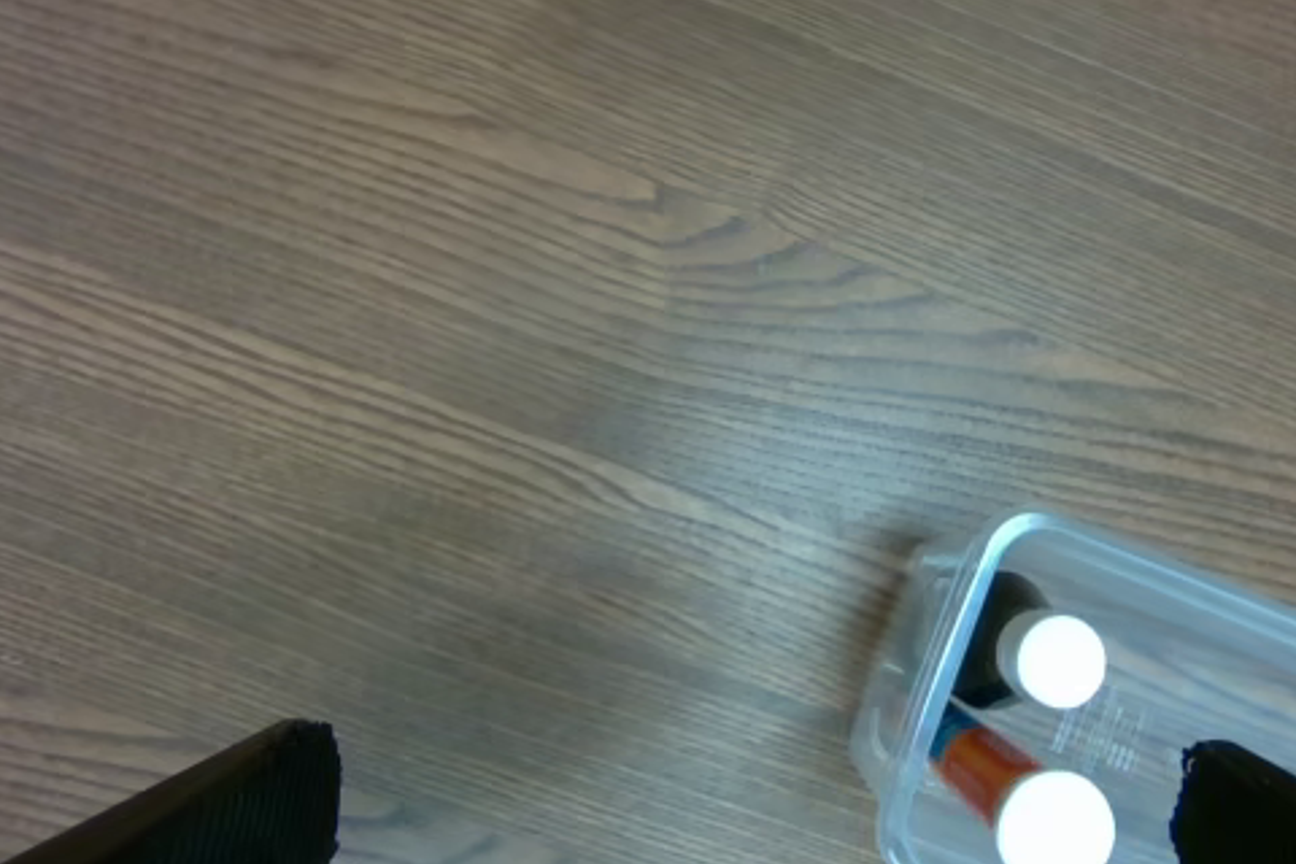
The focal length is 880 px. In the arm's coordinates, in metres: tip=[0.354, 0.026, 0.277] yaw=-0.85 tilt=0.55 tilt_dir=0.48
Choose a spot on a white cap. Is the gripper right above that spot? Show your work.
White cap: at (1054, 822)
Going straight down, the gripper lands at: (654, 587)
Offset right in the picture ≈ 0.111 m
Offset up in the picture ≈ -0.057 m
Picture right, in the arm's axes = (cos(yaw), sin(yaw)) = (cos(-0.85), sin(-0.85)) = (0.660, -0.751)
Picture up, in the arm's axes = (-sin(yaw), cos(yaw)) = (0.751, 0.660)
Move = offset right · picture right + offset up · picture up = 0.111 · (0.660, -0.751) + (-0.057) · (0.751, 0.660) = (0.030, -0.121) m
New position = tip + move = (0.354, 0.026) + (0.030, -0.121) = (0.384, -0.095) m
Distance to move = √(0.030² + (-0.121)²) = 0.125 m
Lined up (within 0.02 m)? 0.125 ≥ 0.02, so no
